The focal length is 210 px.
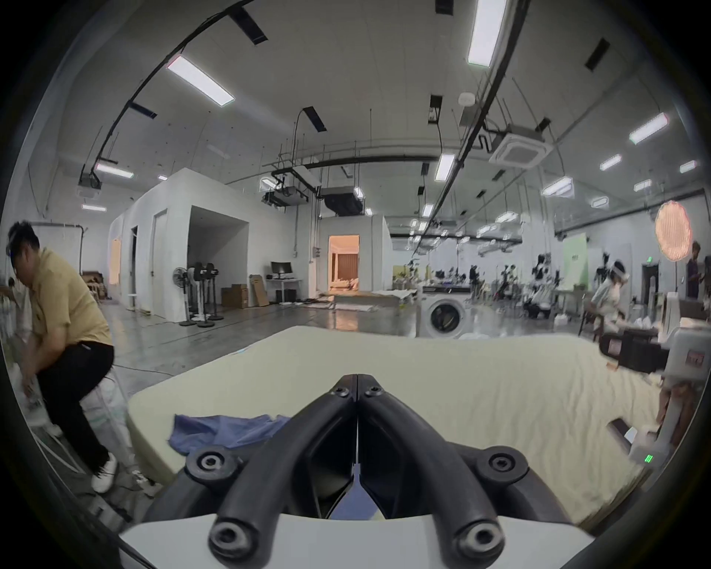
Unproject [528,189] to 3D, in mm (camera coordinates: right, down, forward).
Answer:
(6144, -3415, 5311)

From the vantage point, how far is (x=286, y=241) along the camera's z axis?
6.949 metres

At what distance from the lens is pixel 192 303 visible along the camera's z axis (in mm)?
4227

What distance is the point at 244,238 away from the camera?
517.0 centimetres

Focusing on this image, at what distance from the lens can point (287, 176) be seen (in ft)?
19.647

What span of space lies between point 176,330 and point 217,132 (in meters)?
5.961

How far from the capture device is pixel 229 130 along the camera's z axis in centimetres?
449.9

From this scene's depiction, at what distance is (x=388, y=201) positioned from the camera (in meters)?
9.417

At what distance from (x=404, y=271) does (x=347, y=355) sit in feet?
24.293

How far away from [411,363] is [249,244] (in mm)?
5567

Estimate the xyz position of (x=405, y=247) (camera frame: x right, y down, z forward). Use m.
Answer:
(2.086, -1.590, 8.666)

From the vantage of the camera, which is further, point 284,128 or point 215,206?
point 284,128

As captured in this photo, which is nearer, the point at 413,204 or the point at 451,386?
the point at 451,386

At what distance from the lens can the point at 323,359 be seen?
851mm

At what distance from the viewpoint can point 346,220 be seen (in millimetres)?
7401

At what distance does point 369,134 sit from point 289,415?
7.030 meters

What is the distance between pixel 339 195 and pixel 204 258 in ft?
15.240

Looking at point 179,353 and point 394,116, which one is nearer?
point 179,353

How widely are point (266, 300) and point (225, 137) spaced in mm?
5533

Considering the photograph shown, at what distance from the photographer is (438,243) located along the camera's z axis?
8519 mm

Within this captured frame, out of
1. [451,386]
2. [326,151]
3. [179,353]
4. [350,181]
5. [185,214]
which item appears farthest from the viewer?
[350,181]

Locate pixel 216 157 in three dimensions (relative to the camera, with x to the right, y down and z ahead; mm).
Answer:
(-5226, -4785, 5749)

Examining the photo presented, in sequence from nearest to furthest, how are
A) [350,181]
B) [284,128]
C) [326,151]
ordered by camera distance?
[284,128] < [326,151] < [350,181]
